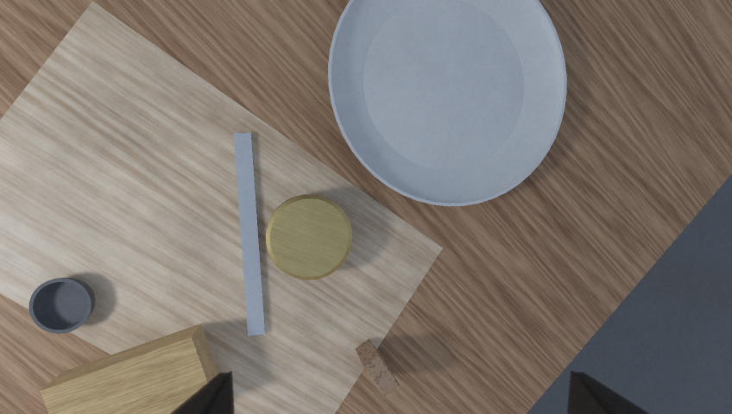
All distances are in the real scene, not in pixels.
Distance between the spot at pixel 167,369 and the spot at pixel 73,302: 0.115 m
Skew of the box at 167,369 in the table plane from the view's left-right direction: 17 degrees
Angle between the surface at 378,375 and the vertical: 90 degrees
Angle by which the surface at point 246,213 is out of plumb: 90 degrees
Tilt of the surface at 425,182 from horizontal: 23 degrees
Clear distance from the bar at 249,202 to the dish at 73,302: 0.138 m
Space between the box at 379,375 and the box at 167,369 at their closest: 0.141 m
